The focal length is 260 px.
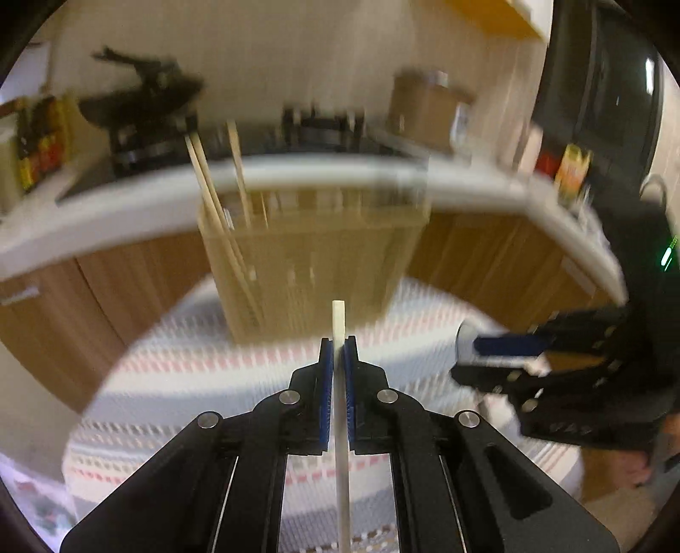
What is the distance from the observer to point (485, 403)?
0.237m

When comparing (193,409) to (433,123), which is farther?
(433,123)

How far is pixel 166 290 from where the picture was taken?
0.351 m

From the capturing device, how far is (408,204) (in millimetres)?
227

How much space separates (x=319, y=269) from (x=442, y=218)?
1.361 ft

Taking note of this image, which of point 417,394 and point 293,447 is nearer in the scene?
point 293,447

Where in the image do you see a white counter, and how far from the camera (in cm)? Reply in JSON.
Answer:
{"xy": [322, 169], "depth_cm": 35.5}

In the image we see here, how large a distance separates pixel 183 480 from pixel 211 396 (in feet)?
0.639

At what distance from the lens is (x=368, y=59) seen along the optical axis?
683mm

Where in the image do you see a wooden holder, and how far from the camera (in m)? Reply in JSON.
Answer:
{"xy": [314, 264], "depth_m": 0.201}

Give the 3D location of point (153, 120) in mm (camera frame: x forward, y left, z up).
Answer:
(339, 364, 315)

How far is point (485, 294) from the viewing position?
86.7 cm

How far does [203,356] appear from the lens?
237mm

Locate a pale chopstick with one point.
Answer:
[340, 425]

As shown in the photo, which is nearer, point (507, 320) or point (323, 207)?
point (323, 207)

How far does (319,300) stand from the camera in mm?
234

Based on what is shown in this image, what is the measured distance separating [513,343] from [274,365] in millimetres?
214

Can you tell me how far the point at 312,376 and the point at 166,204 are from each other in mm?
286

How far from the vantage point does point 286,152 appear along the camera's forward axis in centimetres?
39.8

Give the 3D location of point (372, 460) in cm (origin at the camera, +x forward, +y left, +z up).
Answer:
(18.9, -2.8, -15.5)
